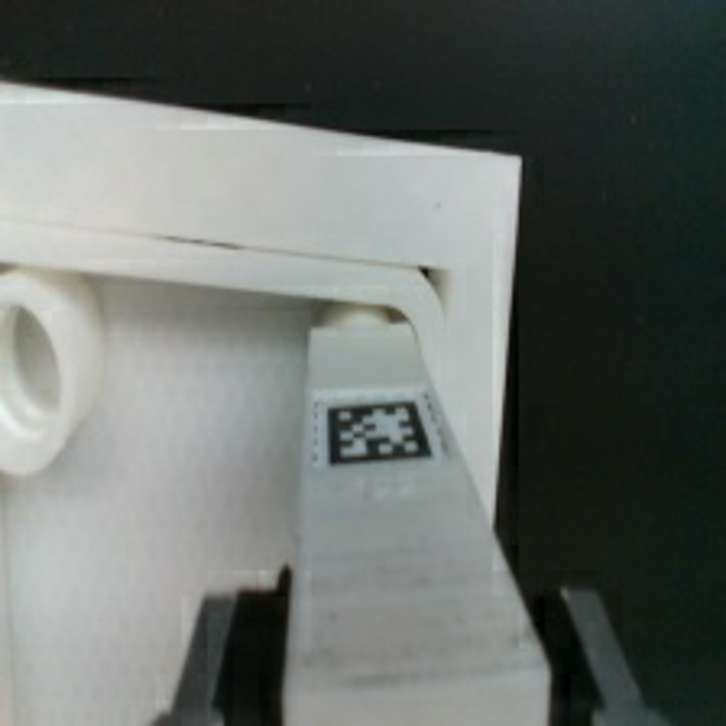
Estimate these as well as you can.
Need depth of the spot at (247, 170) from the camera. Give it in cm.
14.8
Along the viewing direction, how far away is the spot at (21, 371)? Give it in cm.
16.7
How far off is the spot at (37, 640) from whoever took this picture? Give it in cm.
18.9
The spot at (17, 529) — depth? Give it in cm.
18.3
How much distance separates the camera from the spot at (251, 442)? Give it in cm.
18.7
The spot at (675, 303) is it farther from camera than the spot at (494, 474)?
Yes
